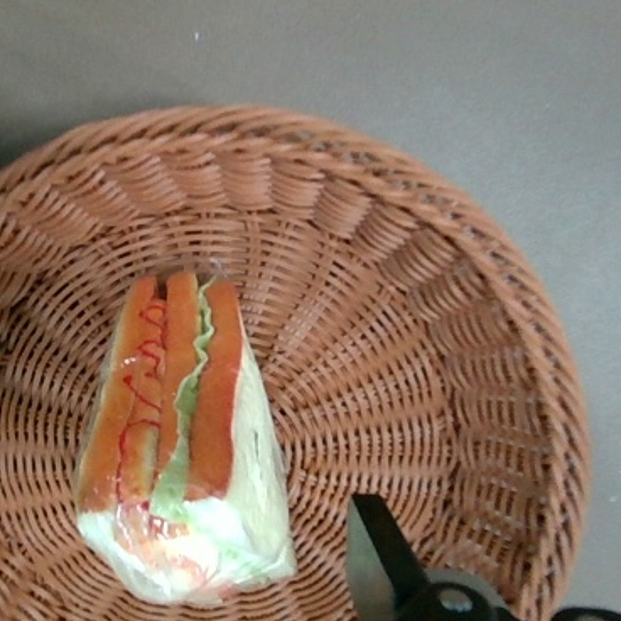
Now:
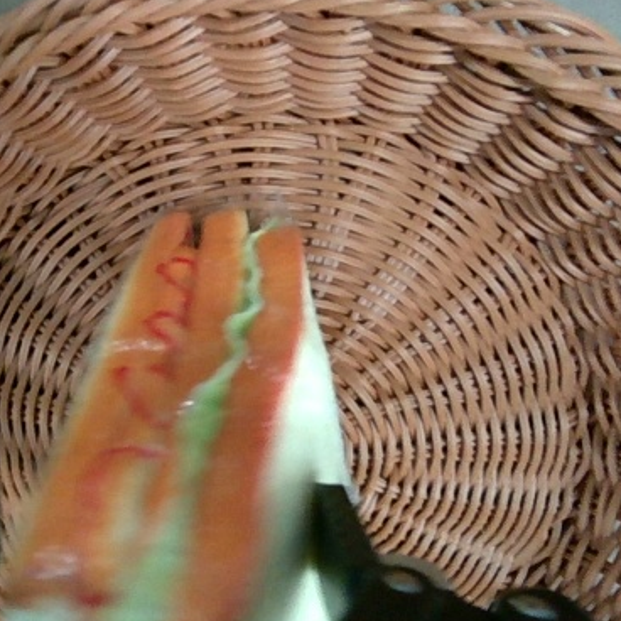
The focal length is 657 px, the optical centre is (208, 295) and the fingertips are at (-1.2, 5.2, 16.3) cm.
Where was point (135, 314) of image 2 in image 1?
[129, 343]
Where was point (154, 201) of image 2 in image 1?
[131, 269]
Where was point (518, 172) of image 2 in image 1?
[383, 246]
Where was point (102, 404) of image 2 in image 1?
[117, 398]
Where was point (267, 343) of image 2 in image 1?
[221, 352]
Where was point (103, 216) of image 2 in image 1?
[95, 280]
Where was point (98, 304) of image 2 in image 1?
[91, 343]
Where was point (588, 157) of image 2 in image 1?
[419, 237]
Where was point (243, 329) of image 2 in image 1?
[204, 345]
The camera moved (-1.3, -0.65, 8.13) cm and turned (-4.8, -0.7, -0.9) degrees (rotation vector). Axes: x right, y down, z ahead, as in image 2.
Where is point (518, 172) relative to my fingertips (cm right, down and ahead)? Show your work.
Match in image 1: (383, 246)
Lens distortion: small
Corrected for the turn = (383, 246) rotated by (4.8, 0.7, 0.9) degrees = (395, 193)
Shift in x = 395 − 518 = -123 px
Pixels from centre = 395 − 208 = 187 px
Depth = (focal length × move right − pixels from centre × move ahead) / shift = (657 × (-1.3) − 187 × 8.13) / (-123) = (-854.1 − 1520.31) / (-123) = -2374.41 / (-123) = 19.3 cm
Right of the camera = (x − centre x) × depth / focal length = (518 − 208) × 19.3 / 657 = 9.1 cm
Down from the camera = (y − centre y) × depth / focal length = (172 − 295) × 19.3 / 657 = -3.6 cm
From the fingertips = (right, down, depth) − fingertips = (9.1, -3.6, 19.3) − (-1.2, 5.2, 16.3) = (10.3, -8.8, 3.0) cm
Would closing now pinch that exact spot? no
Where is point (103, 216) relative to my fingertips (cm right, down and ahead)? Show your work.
Match in image 1: (95, 280)
Lens distortion: small
Corrected for the turn = (95, 280) rotated by (4.8, 0.7, 0.9) degrees = (103, 223)
Shift in y = 223 − 216 = 7 px, too small to triangulate
Depth ≈ 21.1 cm
Right of the camera = (x − centre x) × depth / focal length = (103 − 208) × 21.1 / 657 = -3.4 cm
Down from the camera = (y − centre y) × depth / focal length = (216 − 295) × 21.1 / 657 = -2.5 cm
From the fingertips = (right, down, depth) − fingertips = (-3.4, -2.5, 21.1) − (-1.2, 5.2, 16.3) = (-2.2, -7.7, 4.8) cm
Would closing now pinch that exact spot? no
